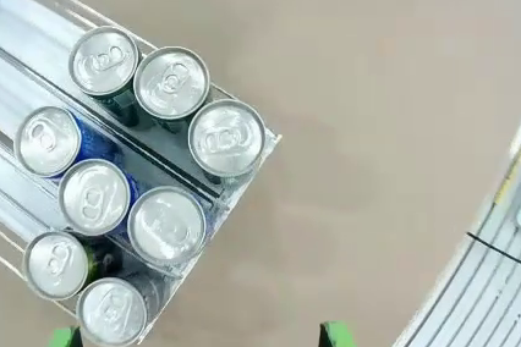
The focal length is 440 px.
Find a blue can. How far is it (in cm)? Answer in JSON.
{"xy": [51, 138], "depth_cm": 29.5}
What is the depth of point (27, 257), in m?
0.309
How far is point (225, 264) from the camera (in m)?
0.425
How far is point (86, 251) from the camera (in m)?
0.307
